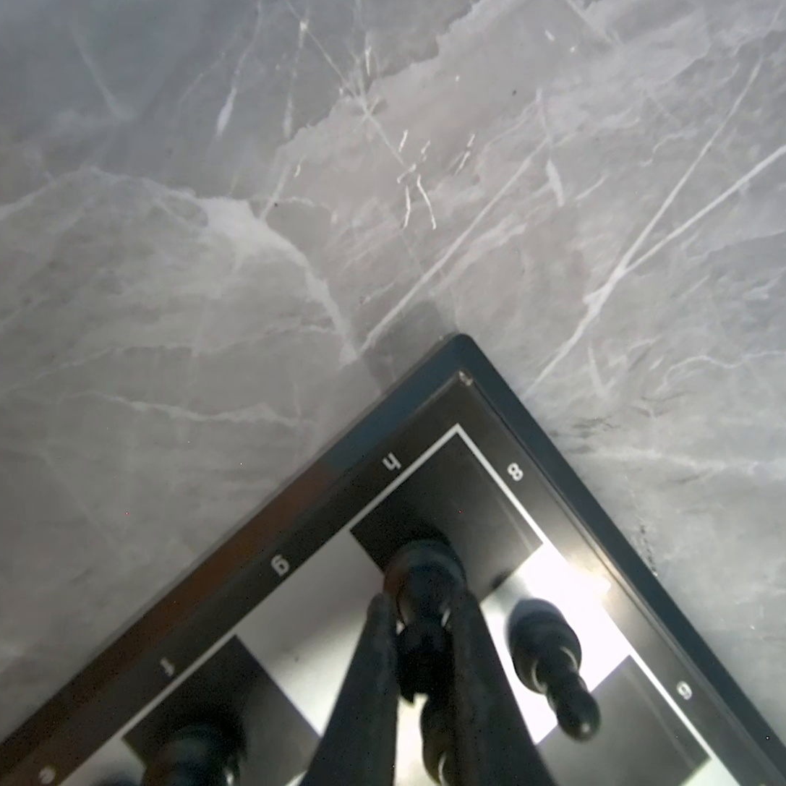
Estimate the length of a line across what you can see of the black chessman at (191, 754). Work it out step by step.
Physical size: about 1.7 cm
Opposite edges: (156, 754), (241, 754)
Apparent size = 241 - 156 = 85 px
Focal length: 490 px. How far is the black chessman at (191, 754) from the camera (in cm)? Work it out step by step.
Depth = focal length * physical size / apparent size = 490 * 1.7 / 85 = 9.8 cm
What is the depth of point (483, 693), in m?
0.068
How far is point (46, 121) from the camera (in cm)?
12.0
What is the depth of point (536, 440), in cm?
11.2
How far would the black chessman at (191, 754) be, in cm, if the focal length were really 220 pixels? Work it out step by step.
Depth = focal length * physical size / apparent size = 220 * 1.7 / 85 = 4.4 cm
